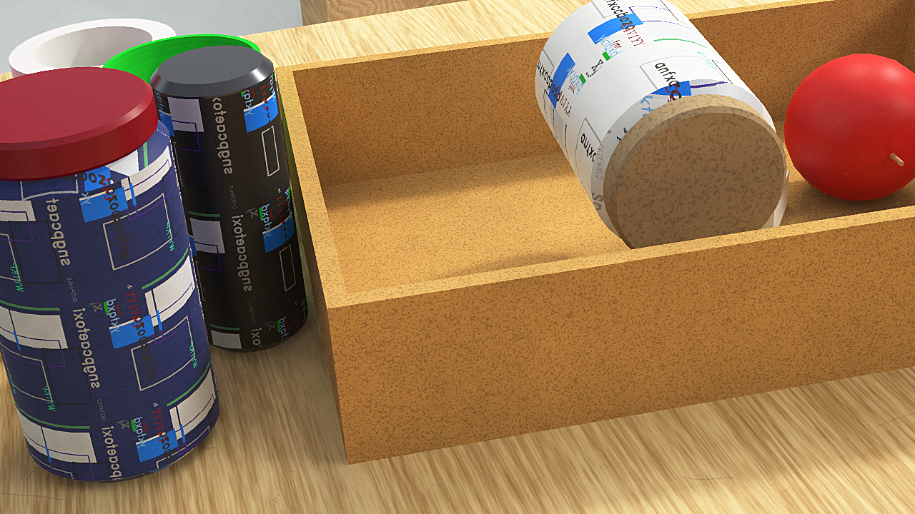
Seen from the camera, the spot at (x=480, y=486) lies at a depth of 513 millimeters.
Seen from the camera, the jar @ (x=658, y=125) lies at a depth of 529 millimeters.
Seen from the camera, the spot at (x=0, y=368) lies at a depth of 608 millimeters.
Seen from the camera, the can @ (x=234, y=193) lies at a depth of 562 millimeters.
Seen from the camera, the spot at (x=828, y=330) lies at a depth of 546 millimeters.
Seen from the camera, the spot at (x=375, y=275) lies at a depth of 655 millimeters.
The range from the camera to the spot at (x=147, y=97) is 484 millimeters.
The spot at (x=704, y=204) is at a depth of 553 millimeters.
